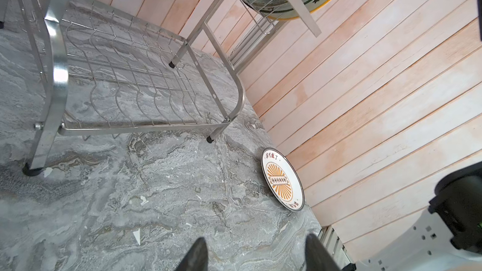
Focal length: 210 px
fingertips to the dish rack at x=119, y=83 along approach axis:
332 millimeters
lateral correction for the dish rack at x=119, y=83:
265 millimeters to the left
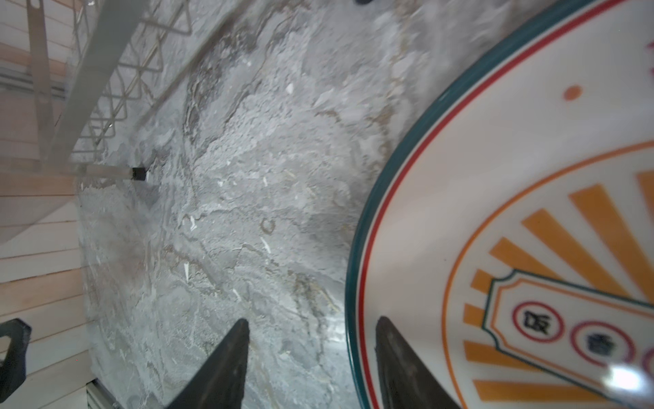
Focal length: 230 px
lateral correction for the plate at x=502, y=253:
68 millimeters to the right
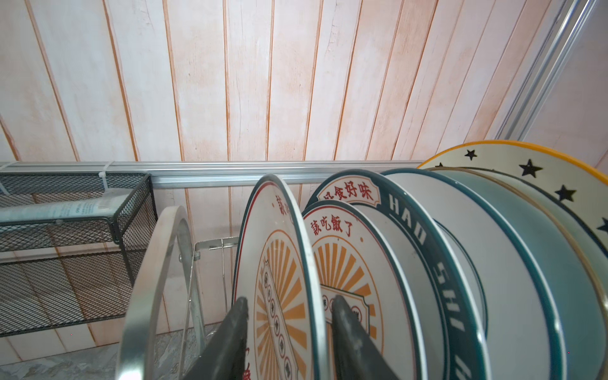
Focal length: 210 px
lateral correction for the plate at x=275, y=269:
12 millimeters to the left
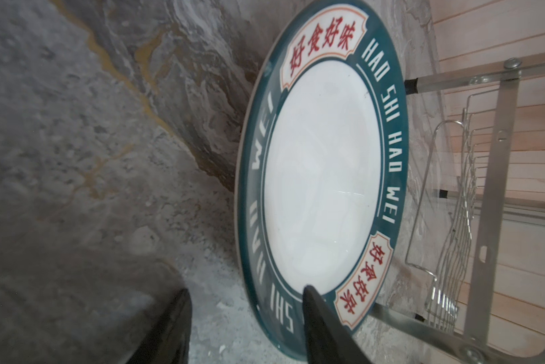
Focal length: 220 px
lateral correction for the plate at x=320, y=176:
47 millimeters to the right
